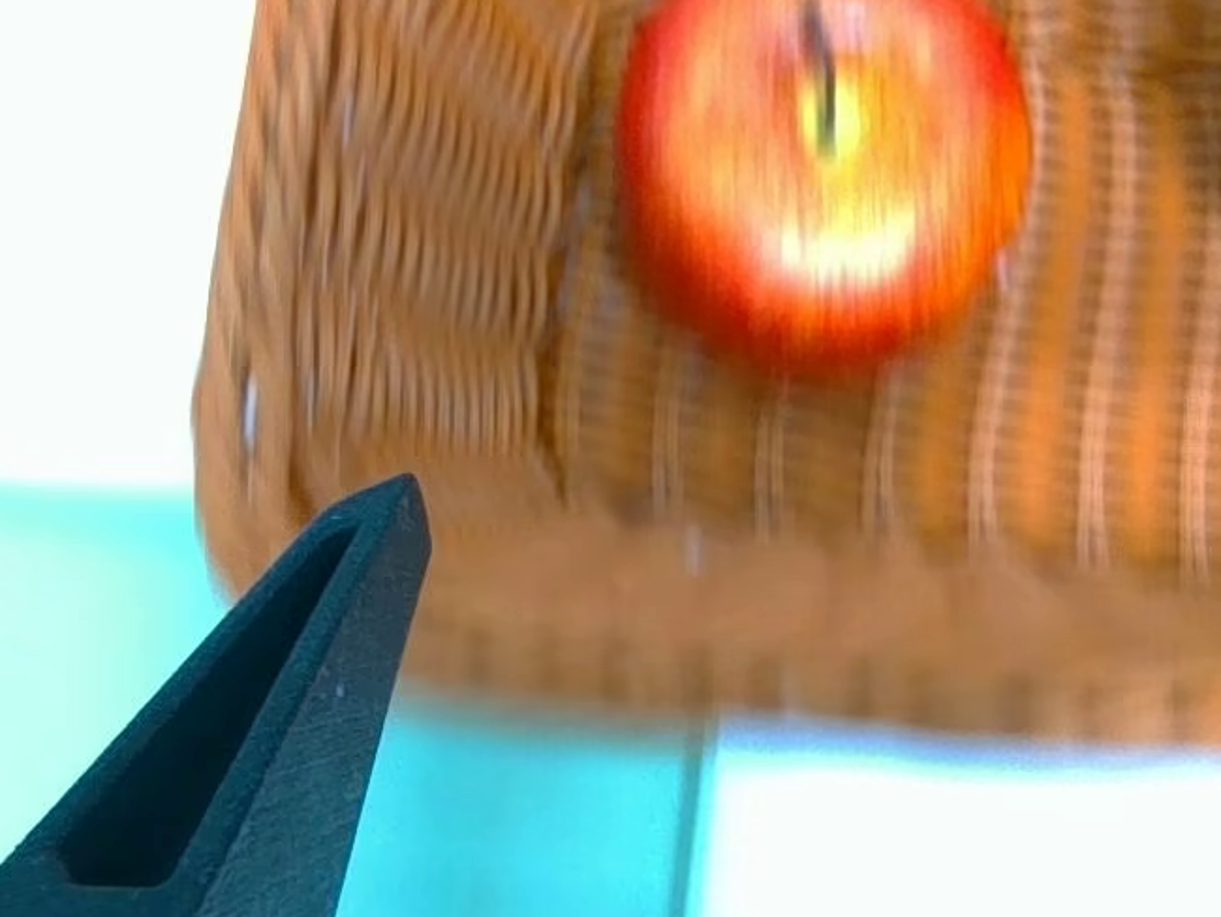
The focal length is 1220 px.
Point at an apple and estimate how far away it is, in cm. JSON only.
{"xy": [825, 108], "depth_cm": 19.9}
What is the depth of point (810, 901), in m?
0.263
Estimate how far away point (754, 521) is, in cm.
26.7
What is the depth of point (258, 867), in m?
0.080
